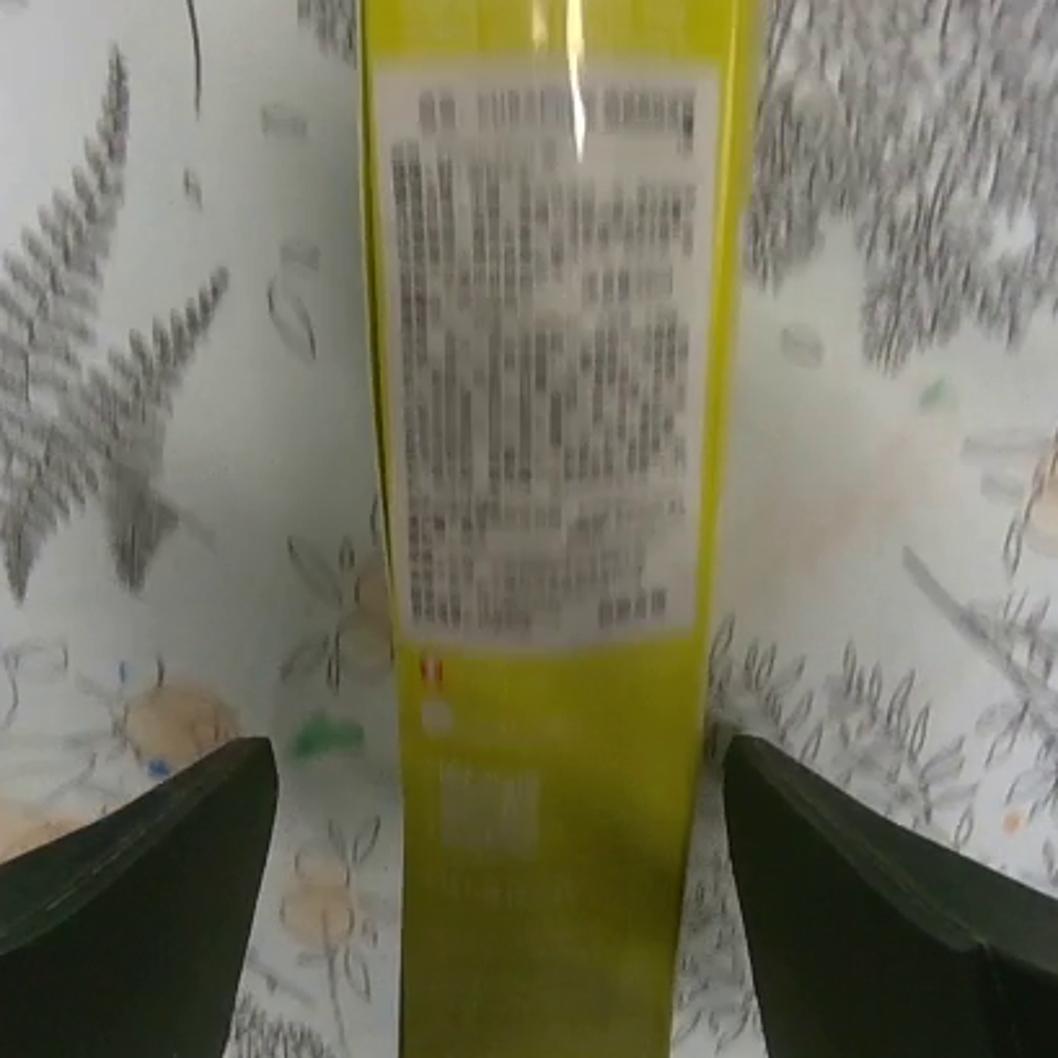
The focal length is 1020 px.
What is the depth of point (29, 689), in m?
0.163
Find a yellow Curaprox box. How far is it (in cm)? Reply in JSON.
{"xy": [552, 140], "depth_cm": 8.6}
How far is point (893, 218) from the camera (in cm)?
12.2
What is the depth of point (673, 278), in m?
0.093
